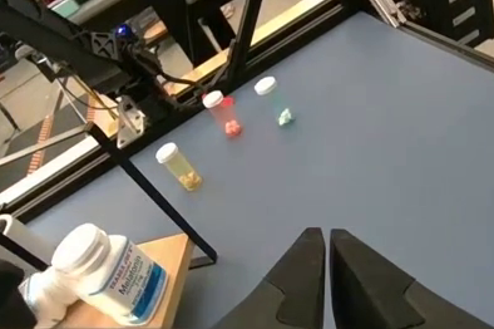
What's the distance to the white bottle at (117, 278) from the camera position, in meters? ~0.305 meters.
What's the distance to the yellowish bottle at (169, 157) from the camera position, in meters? ~0.480 meters.
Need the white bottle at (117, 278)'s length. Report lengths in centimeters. ~8.9 centimeters.
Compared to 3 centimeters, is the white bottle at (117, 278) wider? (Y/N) Y.
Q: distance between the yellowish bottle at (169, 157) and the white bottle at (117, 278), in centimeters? ~20.1 centimeters.
